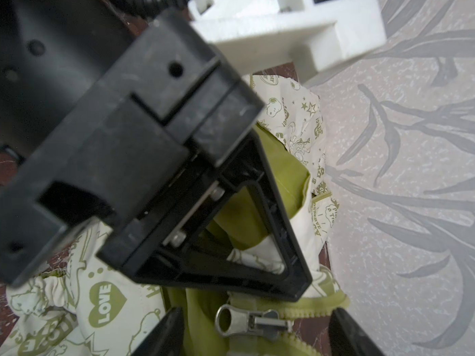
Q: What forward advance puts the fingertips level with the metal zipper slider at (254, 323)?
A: 0.5 centimetres.
